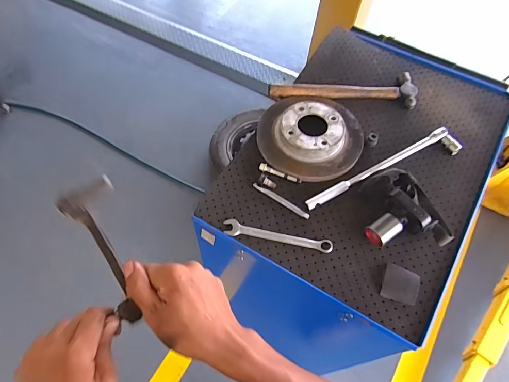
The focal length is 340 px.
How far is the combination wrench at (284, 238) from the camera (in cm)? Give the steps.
Edges: (224, 225), (332, 249)
Real size parallel to the image plane ≈ 21.0 cm
Size in the image = √((332 - 224)² + (249 - 225)²) = 111 px
Depth = focal length × real size / size in the image = 340 × 21.0 / 111 = 64.3 cm
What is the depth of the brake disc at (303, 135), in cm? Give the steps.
Edges: (256, 140), (364, 140)
Real size parallel to the image plane ≈ 23.1 cm
Size in the image = 364 - 256 = 108 px
Depth = focal length × real size / size in the image = 340 × 23.1 / 108 = 72.7 cm
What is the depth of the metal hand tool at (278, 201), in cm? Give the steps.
Edges: (253, 183), (309, 218)
Real size parallel to the image plane ≈ 13.1 cm
Size in the image = √((309 - 253)² + (218 - 183)²) = 66 px
Depth = focal length × real size / size in the image = 340 × 13.1 / 66 = 67.5 cm
